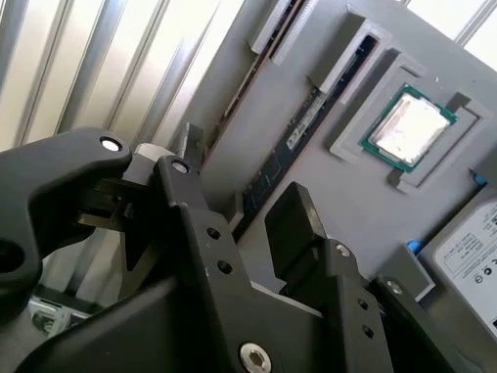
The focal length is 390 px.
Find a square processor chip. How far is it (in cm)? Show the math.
Position in the image: (413, 121)
Opposite edges: (386, 161), (430, 100)
Size in pixels = sqrt((430 - 386)^2 + (161 - 100)^2) = 75 px
Real size ≈ 3.7 cm
Depth = focal length * real size / size in pixels = 390 * 3.7 / 75 = 19.2 cm
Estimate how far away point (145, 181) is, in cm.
11.4
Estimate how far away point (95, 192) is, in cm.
10.2
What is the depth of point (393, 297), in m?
0.111
